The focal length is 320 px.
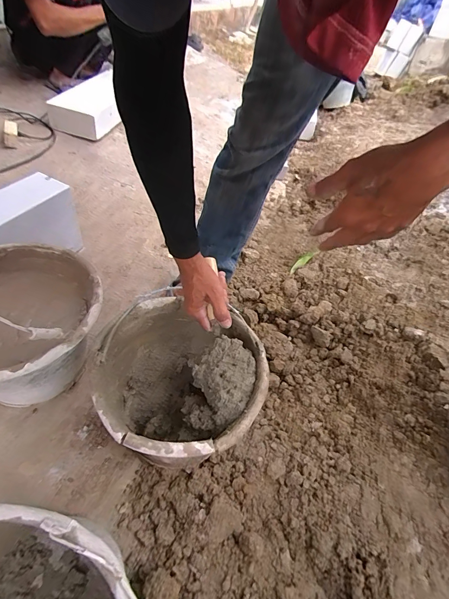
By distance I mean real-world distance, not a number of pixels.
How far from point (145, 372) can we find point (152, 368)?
1.6 cm

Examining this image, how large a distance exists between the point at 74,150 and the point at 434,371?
1276 millimetres

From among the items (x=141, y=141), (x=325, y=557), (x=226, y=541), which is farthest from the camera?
(x=226, y=541)

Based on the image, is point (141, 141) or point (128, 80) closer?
point (128, 80)

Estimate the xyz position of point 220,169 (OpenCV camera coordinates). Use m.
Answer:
(-0.007, -0.241, 0.589)

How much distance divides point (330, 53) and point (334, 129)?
5.298ft

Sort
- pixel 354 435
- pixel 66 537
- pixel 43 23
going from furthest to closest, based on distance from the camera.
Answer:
pixel 43 23
pixel 354 435
pixel 66 537

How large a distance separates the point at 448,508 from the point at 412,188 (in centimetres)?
47.7

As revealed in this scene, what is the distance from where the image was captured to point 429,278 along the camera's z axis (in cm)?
74.8

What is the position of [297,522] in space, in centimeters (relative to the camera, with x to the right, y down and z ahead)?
(11.6, 35.4, 50.4)

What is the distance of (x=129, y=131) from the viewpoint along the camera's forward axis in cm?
40.8

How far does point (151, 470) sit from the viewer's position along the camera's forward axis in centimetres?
58.4

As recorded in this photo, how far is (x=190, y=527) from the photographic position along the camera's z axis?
1.723 ft

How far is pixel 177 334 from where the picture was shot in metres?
0.649

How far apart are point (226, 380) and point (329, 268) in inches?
19.96

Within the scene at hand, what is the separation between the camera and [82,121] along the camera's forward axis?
1125 mm

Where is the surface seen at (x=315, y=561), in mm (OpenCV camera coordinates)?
(135, 386, 468)

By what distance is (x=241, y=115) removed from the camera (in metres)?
0.499

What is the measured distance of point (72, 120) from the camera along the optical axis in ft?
3.650

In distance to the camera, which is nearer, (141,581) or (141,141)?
(141,141)

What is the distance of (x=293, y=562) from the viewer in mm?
477

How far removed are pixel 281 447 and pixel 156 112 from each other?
1.880 ft

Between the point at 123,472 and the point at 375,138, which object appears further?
the point at 375,138
